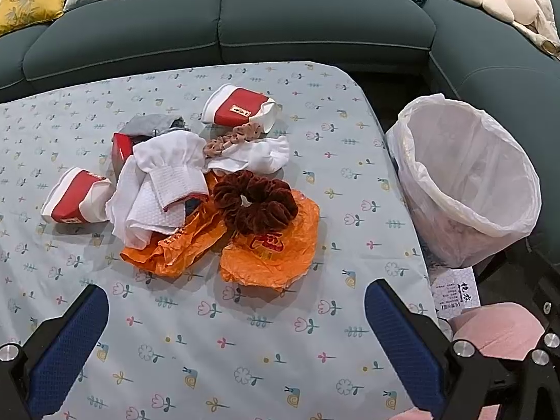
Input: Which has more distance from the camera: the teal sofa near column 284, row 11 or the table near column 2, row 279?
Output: teal sofa
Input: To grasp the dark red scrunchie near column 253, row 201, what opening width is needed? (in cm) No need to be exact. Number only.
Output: 8
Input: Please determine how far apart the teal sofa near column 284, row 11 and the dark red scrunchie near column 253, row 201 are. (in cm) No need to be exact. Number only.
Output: 72
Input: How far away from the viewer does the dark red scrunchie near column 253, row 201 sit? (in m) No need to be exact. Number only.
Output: 0.34
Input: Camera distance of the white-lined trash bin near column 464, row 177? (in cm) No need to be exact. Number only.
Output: 47
